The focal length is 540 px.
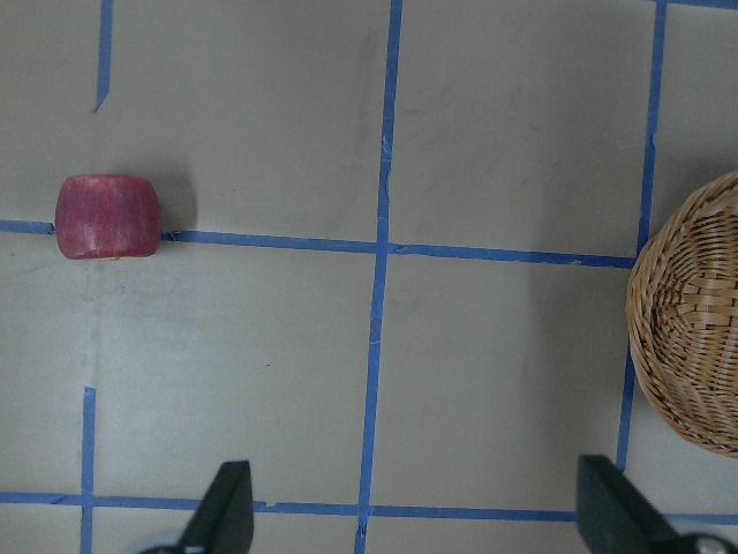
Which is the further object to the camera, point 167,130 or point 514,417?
point 514,417

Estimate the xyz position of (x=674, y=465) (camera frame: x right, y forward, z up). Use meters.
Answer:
(0.285, 0.504, -0.178)

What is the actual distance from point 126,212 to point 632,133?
43.4 centimetres

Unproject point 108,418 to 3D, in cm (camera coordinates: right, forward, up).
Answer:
(-23.0, 47.0, -12.4)

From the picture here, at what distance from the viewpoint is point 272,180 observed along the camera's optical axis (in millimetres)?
465

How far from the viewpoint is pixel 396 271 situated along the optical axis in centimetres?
47.6

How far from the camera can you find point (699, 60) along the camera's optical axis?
1.575 ft

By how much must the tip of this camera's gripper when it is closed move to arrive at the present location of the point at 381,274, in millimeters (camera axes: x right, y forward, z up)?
(-3, 316, 60)

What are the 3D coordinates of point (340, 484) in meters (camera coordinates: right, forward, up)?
(-0.028, 0.485, -0.187)

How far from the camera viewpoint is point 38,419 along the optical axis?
467 mm

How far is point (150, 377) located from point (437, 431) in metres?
0.259

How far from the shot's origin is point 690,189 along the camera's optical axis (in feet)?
1.600

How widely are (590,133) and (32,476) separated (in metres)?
0.580

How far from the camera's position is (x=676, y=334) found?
0.479 m

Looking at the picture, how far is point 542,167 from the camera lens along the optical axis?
0.478 meters

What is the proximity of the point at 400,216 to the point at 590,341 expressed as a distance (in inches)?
8.21

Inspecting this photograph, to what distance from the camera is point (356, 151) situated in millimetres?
468

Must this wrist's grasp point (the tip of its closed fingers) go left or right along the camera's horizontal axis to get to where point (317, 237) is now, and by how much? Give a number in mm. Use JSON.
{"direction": "left", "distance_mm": 59}

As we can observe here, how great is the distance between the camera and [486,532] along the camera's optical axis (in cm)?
49.7

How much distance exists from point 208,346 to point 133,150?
18.0cm

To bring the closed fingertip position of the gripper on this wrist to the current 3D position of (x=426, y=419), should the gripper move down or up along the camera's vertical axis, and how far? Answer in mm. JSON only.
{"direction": "down", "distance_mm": 72}

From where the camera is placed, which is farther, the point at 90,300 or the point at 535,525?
the point at 535,525

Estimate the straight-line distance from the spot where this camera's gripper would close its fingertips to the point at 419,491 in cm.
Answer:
35.9

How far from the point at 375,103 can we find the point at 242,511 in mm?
393
